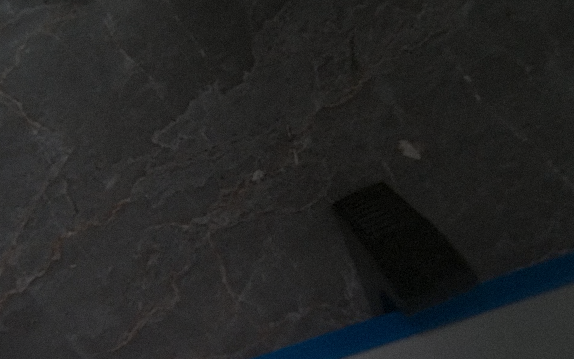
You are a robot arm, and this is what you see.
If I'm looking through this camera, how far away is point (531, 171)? ~102 mm
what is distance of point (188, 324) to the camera ~95 mm
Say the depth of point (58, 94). ~91 mm
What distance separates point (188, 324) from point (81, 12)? ~75 mm
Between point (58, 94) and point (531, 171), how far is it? ~113 mm
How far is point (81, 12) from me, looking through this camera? ~92 mm
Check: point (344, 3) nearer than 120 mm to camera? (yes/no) yes
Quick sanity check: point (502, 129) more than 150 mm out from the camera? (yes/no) no
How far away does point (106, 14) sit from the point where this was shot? ~92 mm
